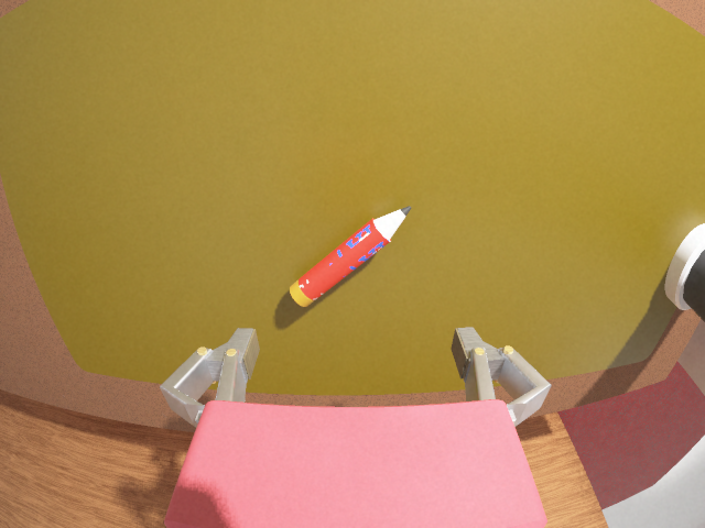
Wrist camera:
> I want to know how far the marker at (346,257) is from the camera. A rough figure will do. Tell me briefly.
About 20cm.
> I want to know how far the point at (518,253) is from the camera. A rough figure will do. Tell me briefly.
About 22cm.
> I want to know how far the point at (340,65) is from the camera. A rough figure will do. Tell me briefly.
About 16cm.
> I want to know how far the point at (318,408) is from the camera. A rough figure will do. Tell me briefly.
About 11cm.
